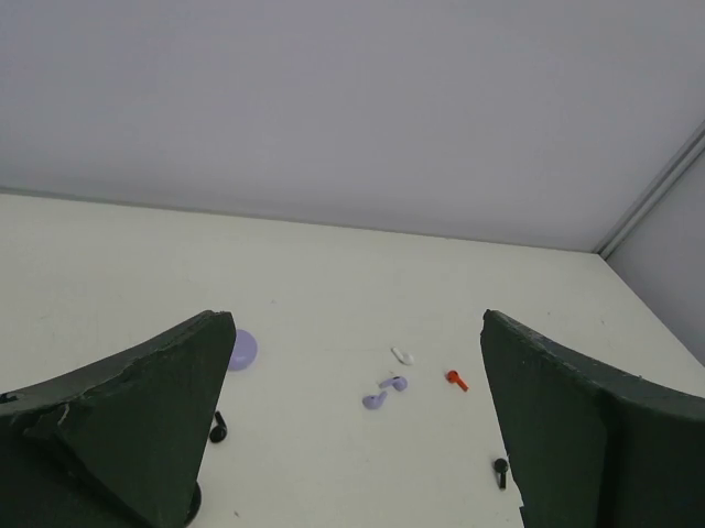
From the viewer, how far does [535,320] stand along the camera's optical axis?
0.70 meters

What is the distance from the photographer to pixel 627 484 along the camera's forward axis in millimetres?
67

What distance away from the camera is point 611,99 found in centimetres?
70.5

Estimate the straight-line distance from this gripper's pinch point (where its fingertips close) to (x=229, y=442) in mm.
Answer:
322

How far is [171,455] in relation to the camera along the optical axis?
0.346 feet

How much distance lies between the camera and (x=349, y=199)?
72.4 centimetres

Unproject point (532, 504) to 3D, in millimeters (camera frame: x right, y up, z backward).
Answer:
(44, -58, -104)

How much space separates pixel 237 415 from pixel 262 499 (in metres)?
0.09

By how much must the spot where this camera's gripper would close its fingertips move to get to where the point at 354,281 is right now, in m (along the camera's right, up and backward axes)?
(0.002, -0.001, -0.489)

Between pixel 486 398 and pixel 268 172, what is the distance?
1.455 ft

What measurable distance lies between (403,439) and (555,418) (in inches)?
16.05

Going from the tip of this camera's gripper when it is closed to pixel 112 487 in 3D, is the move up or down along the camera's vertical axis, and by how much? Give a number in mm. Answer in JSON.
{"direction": "down", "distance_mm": 23}

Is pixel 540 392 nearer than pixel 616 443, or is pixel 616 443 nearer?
pixel 616 443

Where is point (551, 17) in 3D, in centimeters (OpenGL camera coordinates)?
(27.3, 34.6, -58.7)

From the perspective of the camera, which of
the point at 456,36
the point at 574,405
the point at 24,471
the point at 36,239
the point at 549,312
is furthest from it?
the point at 549,312

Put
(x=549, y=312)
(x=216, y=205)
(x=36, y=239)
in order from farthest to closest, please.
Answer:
(x=549, y=312), (x=216, y=205), (x=36, y=239)

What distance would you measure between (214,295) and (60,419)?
48.8 centimetres

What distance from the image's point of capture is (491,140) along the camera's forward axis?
706mm

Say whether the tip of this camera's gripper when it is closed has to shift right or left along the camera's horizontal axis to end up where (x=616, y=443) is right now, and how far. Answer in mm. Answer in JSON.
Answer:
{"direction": "right", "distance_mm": 43}

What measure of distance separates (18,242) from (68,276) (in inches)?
3.21

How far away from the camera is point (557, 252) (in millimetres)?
901

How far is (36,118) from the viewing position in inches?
20.73

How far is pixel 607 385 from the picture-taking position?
0.08 metres

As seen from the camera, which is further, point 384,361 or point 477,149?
point 477,149

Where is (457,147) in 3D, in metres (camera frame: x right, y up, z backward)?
(0.171, 0.196, -0.702)

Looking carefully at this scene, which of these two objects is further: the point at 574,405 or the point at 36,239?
the point at 36,239

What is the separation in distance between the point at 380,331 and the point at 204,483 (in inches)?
11.11
